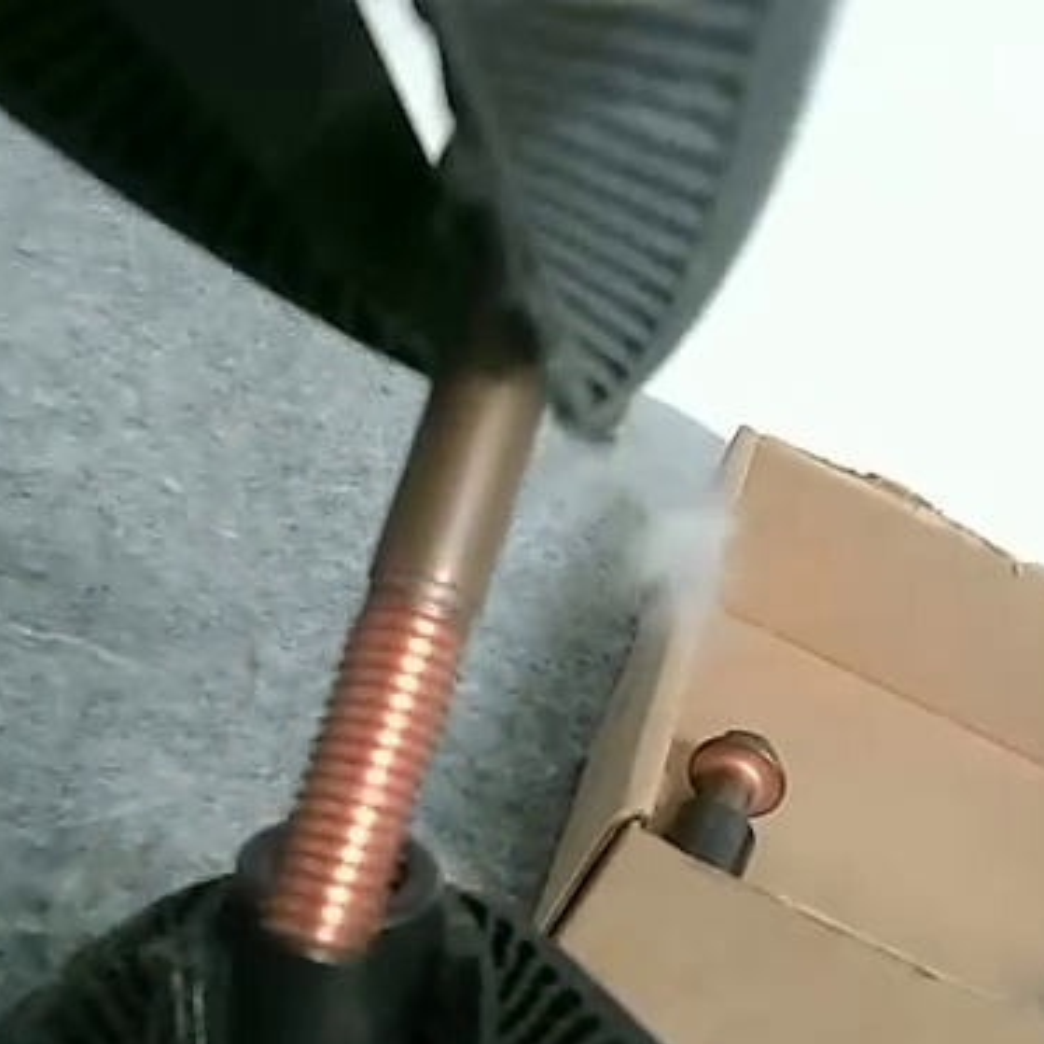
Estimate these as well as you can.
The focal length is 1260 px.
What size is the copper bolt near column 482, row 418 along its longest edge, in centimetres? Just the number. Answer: 5.2
